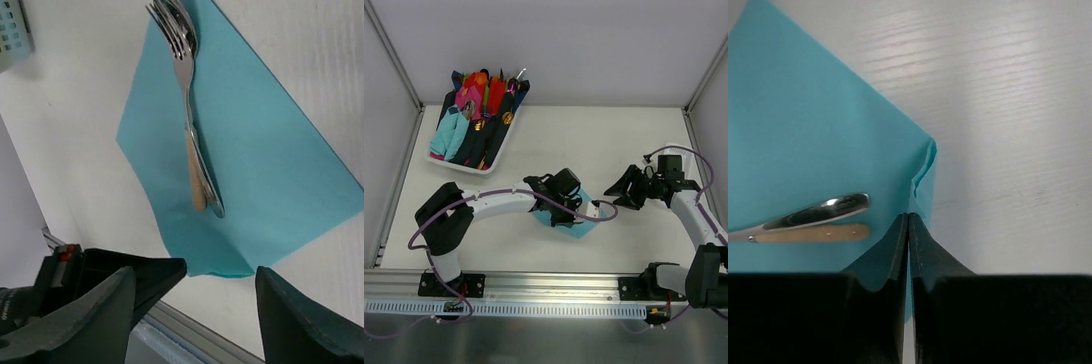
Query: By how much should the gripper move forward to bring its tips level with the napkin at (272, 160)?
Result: ~110 millimeters
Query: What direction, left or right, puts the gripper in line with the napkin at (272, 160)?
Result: right
